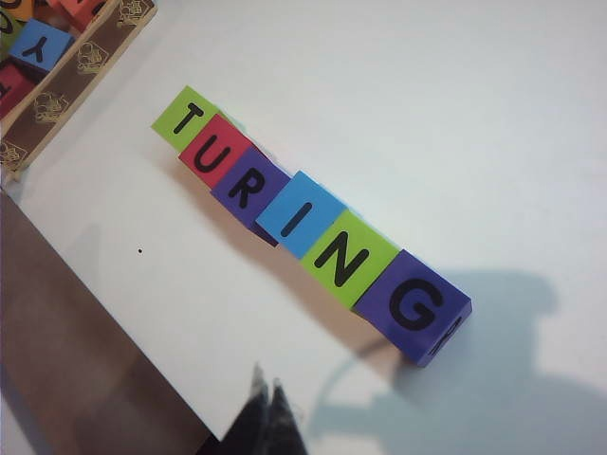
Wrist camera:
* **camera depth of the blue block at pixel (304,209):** 309 mm
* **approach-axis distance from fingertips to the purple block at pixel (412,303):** 138 mm
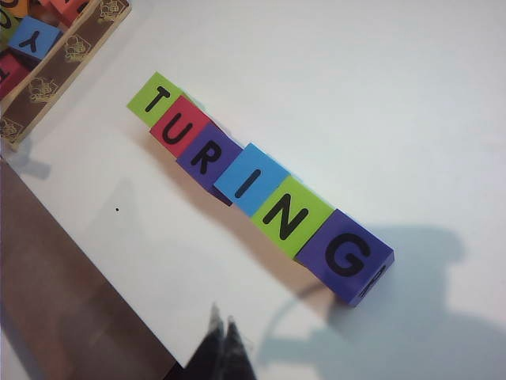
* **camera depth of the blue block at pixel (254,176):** 309 mm
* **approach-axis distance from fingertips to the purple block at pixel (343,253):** 138 mm
